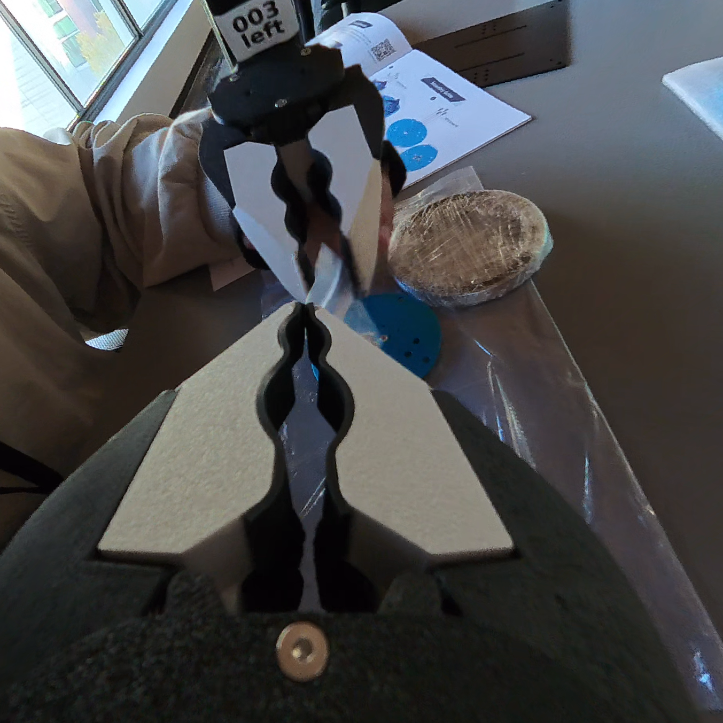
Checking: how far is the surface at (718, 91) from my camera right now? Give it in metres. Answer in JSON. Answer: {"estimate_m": 0.299}
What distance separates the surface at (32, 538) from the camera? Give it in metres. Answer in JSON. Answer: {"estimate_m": 0.060}
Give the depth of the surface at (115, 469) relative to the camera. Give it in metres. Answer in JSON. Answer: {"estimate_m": 0.072}
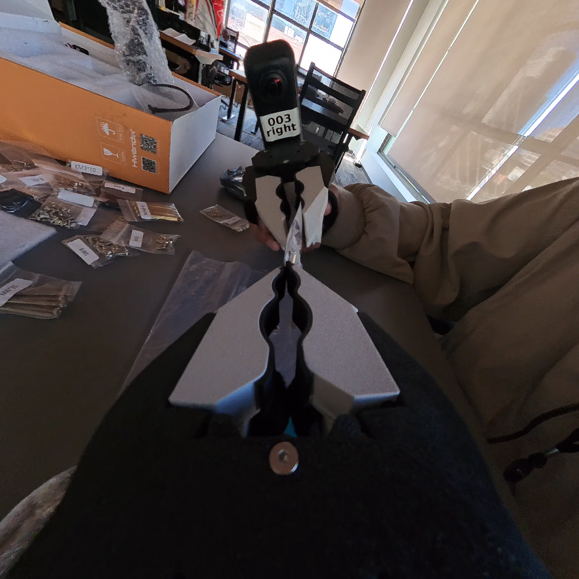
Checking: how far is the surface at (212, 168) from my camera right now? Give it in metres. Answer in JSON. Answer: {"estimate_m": 0.441}
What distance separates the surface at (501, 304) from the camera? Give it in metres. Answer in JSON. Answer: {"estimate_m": 0.332}
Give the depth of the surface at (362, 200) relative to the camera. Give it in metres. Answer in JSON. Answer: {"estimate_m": 0.359}
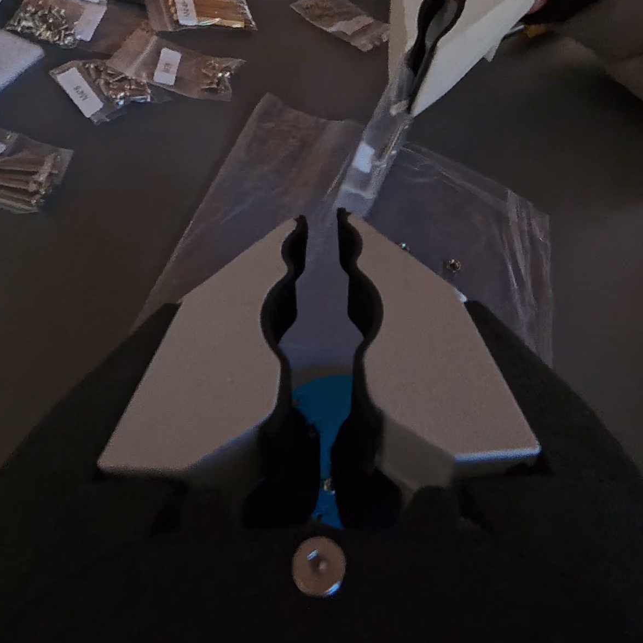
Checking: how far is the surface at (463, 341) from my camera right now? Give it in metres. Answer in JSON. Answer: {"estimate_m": 0.087}
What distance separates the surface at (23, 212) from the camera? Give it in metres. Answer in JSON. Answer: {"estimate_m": 0.181}
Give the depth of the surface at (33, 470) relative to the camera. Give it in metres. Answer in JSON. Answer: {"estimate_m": 0.067}
